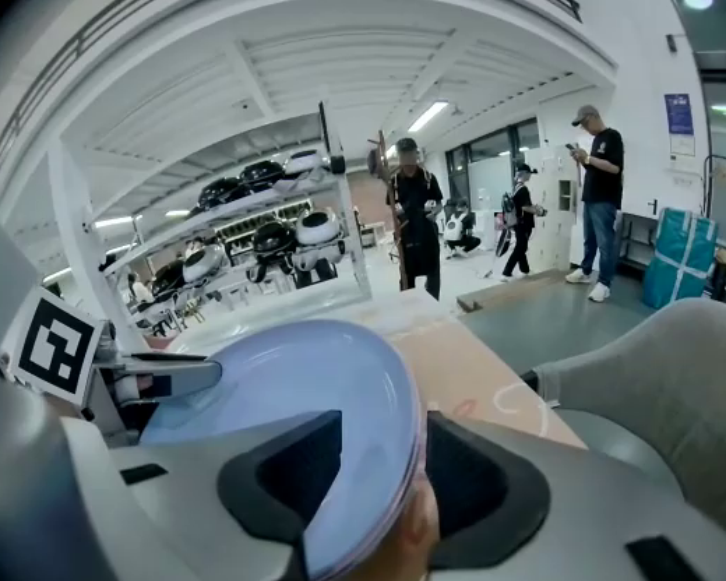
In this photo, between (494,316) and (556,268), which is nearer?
(494,316)

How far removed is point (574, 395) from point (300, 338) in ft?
1.50

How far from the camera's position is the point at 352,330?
0.556 feet

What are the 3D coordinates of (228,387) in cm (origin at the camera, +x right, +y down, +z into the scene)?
(-12.8, 8.7, 17.0)

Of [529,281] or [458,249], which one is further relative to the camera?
[458,249]

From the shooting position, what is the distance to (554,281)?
1.84 meters

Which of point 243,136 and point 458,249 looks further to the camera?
point 458,249

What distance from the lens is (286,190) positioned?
1111 millimetres

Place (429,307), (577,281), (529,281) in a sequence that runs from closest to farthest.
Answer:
(429,307) < (577,281) < (529,281)

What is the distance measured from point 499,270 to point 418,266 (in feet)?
6.46

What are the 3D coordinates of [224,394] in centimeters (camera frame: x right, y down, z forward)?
(-13.3, 9.4, 16.9)

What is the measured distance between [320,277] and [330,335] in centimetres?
243.0

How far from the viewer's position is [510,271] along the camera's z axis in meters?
2.61

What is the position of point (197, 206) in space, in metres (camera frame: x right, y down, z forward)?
(-1.060, -0.552, 1.156)

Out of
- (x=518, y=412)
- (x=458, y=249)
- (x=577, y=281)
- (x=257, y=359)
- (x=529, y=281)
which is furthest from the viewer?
(x=458, y=249)

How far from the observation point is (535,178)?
2295mm

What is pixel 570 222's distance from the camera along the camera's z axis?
6.346 ft

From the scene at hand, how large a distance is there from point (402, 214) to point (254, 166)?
106.2 centimetres

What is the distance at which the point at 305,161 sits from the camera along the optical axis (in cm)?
116.8

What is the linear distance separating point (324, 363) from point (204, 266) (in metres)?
1.58

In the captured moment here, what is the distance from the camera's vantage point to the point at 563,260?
7.107ft

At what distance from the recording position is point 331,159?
1085mm

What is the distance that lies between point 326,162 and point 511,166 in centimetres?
397.3
